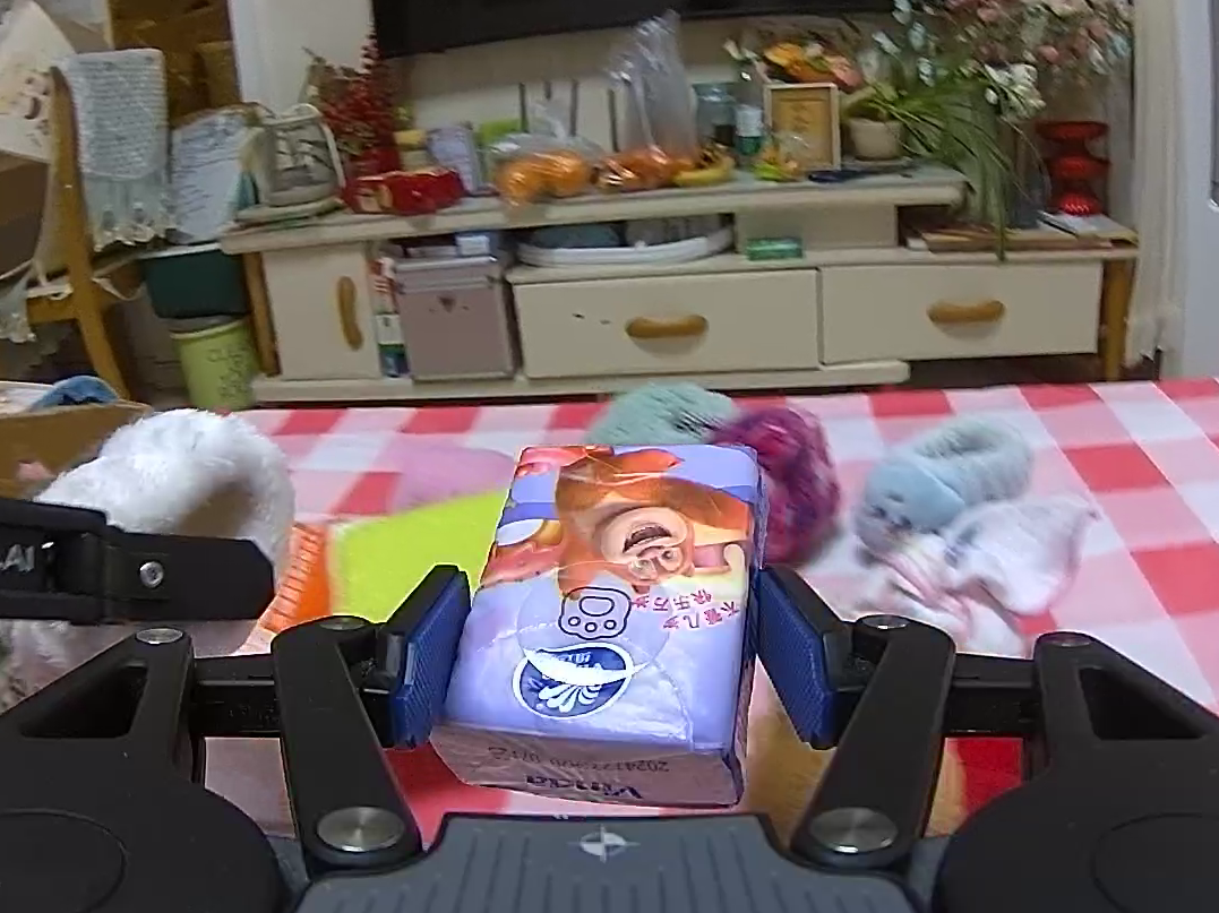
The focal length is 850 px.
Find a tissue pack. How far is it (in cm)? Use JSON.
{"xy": [604, 653], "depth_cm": 11.8}
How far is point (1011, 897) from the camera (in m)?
0.046
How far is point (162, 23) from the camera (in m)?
1.742
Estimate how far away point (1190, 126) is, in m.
1.137
